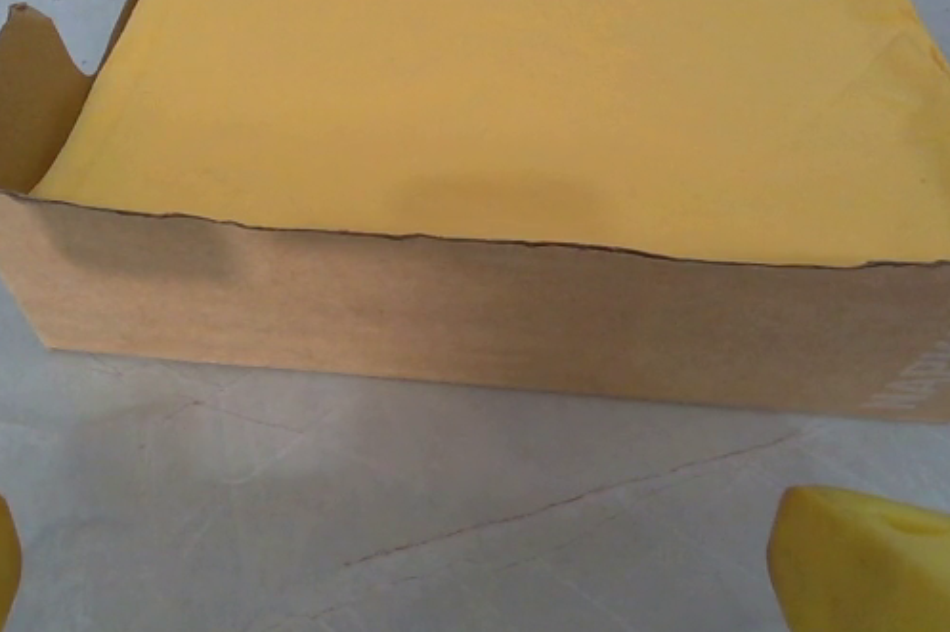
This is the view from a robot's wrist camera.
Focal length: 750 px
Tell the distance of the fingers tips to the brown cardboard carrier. approx. 10 cm
